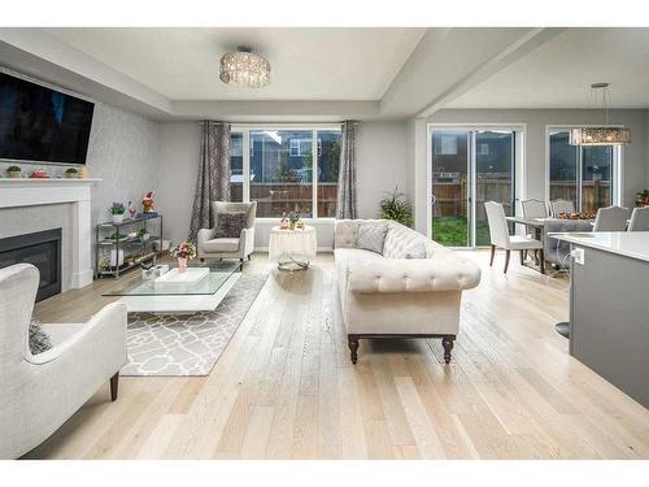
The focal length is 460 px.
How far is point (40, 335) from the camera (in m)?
1.935
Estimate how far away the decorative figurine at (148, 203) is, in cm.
710.4
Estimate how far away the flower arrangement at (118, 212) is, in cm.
599.0
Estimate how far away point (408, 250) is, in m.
3.568
